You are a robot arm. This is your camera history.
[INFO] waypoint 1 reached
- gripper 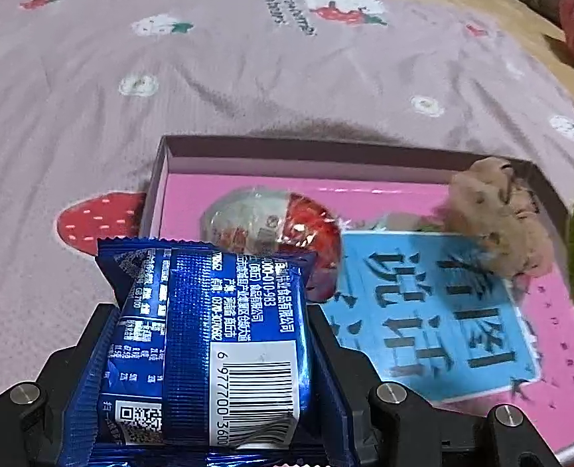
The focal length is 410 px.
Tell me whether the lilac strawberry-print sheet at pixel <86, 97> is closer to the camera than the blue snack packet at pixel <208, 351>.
No.
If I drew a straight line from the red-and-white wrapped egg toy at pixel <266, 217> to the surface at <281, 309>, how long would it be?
4 inches.
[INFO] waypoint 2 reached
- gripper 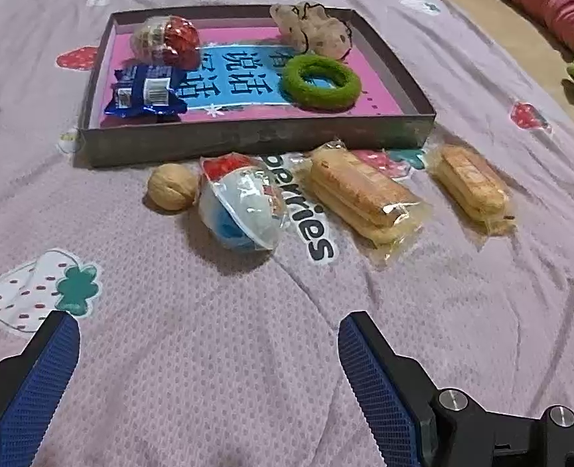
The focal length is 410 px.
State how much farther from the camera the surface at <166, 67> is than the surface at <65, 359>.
10 inches.
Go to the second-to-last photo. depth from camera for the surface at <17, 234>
8 inches.
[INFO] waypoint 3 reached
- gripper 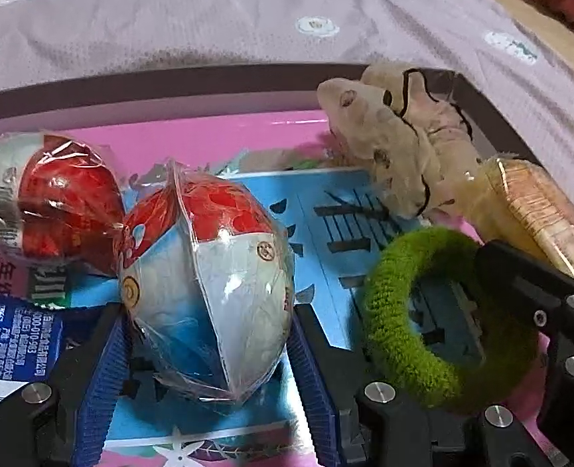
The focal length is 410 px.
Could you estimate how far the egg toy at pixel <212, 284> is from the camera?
4 inches.
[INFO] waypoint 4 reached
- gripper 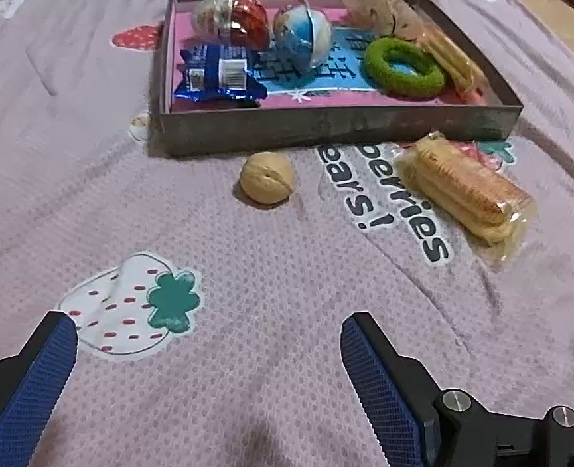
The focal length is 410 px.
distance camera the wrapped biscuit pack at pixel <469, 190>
9 inches.
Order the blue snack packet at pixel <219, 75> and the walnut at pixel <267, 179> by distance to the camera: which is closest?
The walnut.
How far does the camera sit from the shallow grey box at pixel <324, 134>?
12 inches.
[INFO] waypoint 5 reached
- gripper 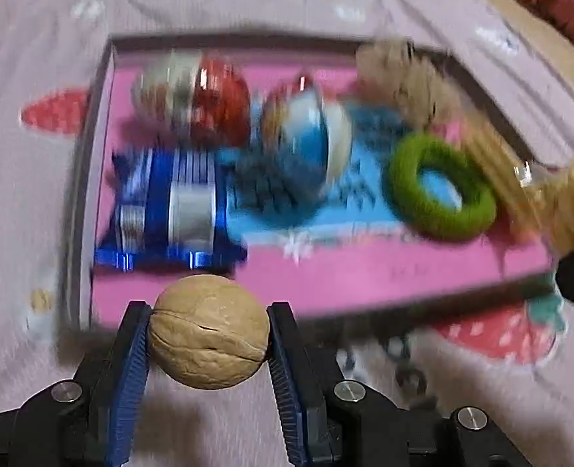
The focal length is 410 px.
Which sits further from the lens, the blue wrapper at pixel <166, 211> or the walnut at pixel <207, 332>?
The blue wrapper.
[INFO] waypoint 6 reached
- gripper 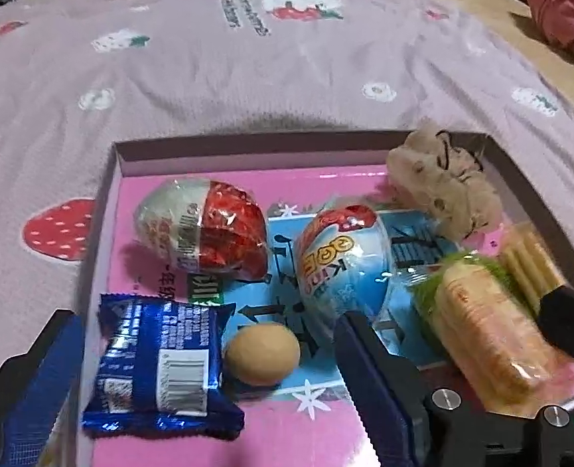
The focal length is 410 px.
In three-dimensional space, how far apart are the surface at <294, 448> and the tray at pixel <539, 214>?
9 inches.
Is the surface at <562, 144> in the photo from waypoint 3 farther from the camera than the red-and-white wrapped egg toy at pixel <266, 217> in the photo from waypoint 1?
Yes.
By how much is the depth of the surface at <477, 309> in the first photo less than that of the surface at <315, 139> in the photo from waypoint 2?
4 inches.
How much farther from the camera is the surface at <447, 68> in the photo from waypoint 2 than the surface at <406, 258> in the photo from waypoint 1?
8 inches.
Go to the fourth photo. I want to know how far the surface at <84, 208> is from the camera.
9 inches.
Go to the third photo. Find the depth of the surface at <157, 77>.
8 inches.
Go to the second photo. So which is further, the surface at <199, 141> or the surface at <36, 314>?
The surface at <199, 141>.
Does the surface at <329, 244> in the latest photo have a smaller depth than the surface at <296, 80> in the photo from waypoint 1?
Yes.
